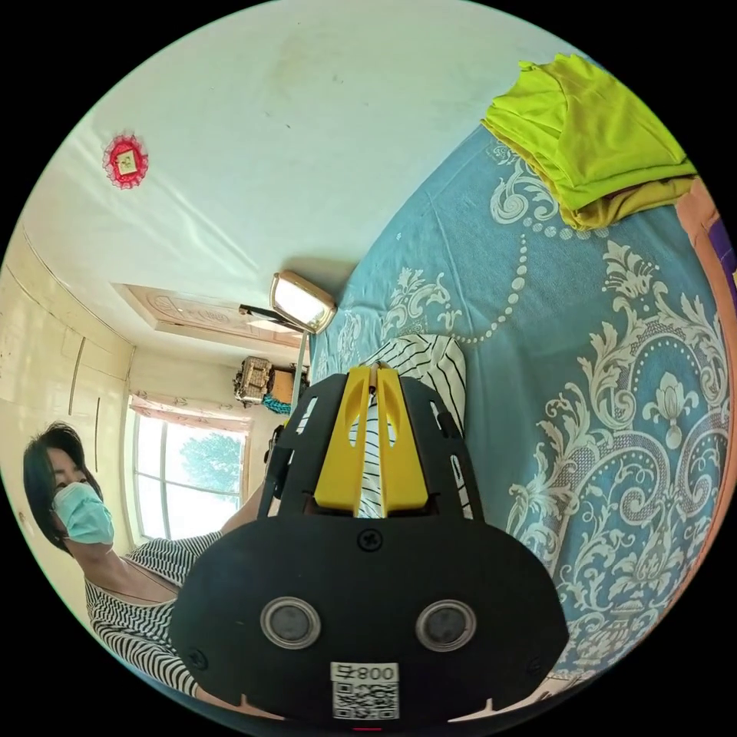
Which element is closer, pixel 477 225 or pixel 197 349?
pixel 477 225

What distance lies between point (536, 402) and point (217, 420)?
15.683ft

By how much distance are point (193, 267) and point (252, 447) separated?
3767 mm

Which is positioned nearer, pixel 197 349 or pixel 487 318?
pixel 487 318

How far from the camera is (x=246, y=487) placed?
3.695 m

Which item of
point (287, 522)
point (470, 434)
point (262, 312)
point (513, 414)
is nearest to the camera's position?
point (287, 522)

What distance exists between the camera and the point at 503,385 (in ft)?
1.037

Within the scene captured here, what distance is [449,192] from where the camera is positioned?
0.486 meters

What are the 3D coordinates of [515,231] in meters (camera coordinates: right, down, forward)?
(0.280, -0.277, 0.308)

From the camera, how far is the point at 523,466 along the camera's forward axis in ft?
0.825

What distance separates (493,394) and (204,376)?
4.824m

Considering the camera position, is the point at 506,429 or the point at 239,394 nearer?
the point at 506,429

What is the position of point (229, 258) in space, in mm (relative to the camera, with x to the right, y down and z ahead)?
(-935, -759, 1115)

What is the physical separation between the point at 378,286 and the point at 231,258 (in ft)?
3.469

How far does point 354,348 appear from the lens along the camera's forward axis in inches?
39.31

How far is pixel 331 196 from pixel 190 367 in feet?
14.658

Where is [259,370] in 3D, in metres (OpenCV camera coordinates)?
(-1.834, -0.056, 3.221)

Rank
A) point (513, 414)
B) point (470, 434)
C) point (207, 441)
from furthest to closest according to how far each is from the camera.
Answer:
point (207, 441) > point (470, 434) > point (513, 414)

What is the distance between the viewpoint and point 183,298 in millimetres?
1677

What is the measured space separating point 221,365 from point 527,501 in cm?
481.8

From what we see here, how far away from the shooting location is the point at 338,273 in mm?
1272

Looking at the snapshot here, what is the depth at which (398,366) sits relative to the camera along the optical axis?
0.607m

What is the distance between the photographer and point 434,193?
0.554 meters
